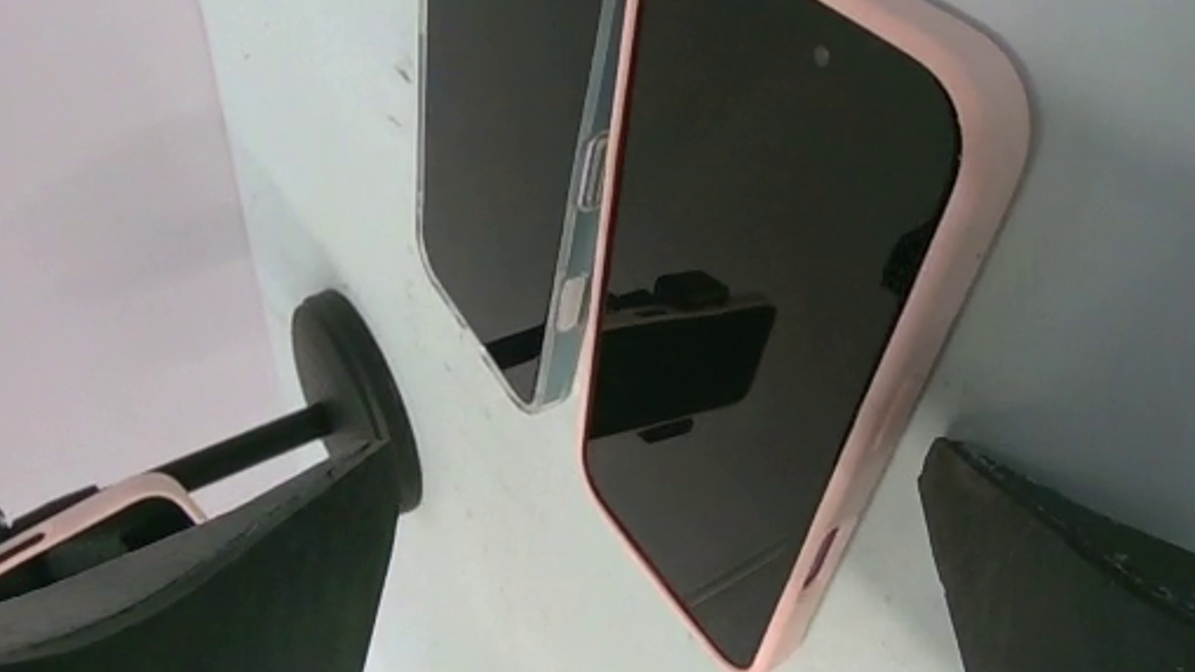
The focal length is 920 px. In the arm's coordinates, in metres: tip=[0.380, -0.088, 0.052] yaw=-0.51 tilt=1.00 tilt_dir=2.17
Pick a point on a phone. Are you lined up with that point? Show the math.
Phone: pixel (822, 130)
Going straight down, the gripper lands at: (776, 414)
Error right in the image ≈ 0.007 m
Error up in the image ≈ 0.051 m
Image right, in the arm's axes = (cos(yaw), sin(yaw)) = (cos(-0.51), sin(-0.51)) = (0.873, -0.488)
Image up, in the arm's axes = (-sin(yaw), cos(yaw)) = (0.488, 0.873)
Move = error right × image right + error up × image up = 0.007 × (0.873, -0.488) + 0.051 × (0.488, 0.873) = (0.031, 0.041) m
Target = tip + move = (0.380, -0.088) + (0.031, 0.041) = (0.411, -0.047) m
Length of the move = √(0.031² + 0.041²) = 0.051 m
Lined up (within 0.02 m)? 0.051 ≥ 0.02, so no
